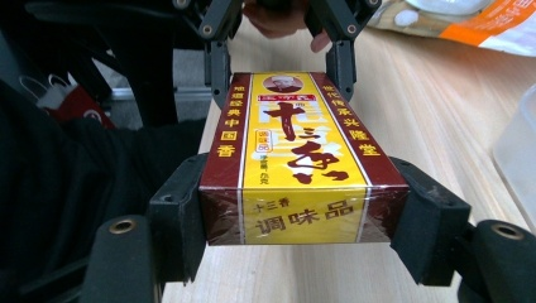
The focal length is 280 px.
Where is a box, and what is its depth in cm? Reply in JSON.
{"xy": [302, 186], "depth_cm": 7.3}
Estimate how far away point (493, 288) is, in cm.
5.3
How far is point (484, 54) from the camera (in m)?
0.29
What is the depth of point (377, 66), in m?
0.29
